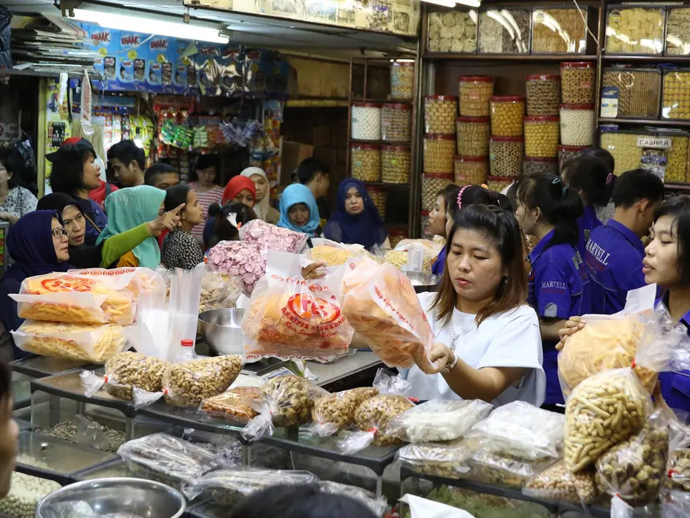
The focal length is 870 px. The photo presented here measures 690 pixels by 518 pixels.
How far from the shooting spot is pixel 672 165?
19.1 ft

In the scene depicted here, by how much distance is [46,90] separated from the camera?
6.42 m

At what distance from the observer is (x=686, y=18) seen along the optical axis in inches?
224

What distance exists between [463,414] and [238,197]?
4730 millimetres

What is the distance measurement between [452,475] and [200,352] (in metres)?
1.61

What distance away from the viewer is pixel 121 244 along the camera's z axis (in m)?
4.80

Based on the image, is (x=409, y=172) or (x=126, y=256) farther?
(x=409, y=172)

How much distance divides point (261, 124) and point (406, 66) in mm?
2733

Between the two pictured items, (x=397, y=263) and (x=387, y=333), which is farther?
(x=397, y=263)

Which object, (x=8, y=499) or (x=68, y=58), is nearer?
(x=8, y=499)

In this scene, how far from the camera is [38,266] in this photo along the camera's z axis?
12.8 ft

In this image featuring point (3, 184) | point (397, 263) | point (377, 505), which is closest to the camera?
point (377, 505)

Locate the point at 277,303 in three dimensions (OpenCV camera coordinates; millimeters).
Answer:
(-202, 131, 2615)

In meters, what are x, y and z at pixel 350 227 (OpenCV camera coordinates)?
(0.04, -0.23, 6.58)

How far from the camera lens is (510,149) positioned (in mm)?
6392

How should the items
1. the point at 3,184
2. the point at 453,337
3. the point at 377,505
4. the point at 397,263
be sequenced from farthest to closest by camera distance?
1. the point at 3,184
2. the point at 397,263
3. the point at 453,337
4. the point at 377,505

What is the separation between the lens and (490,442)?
6.16 feet

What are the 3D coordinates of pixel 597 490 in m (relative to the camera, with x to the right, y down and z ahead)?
(0.51, 0.47, 1.75)

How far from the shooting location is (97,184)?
5.40m

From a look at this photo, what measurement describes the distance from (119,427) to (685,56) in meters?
4.61

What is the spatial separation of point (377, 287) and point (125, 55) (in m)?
6.15

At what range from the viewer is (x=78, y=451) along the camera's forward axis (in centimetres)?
233

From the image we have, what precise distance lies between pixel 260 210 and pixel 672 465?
5.88 meters
